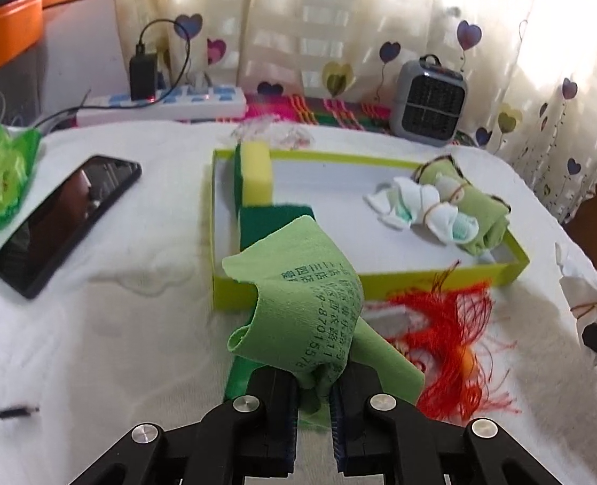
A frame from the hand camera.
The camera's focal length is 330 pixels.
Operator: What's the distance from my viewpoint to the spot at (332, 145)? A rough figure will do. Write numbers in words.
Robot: four hundred nine millimetres
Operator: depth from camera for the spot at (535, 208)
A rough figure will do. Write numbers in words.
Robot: four hundred eighteen millimetres
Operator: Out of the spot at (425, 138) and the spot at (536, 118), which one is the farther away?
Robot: the spot at (536, 118)
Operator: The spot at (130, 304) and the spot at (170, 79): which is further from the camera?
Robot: the spot at (170, 79)
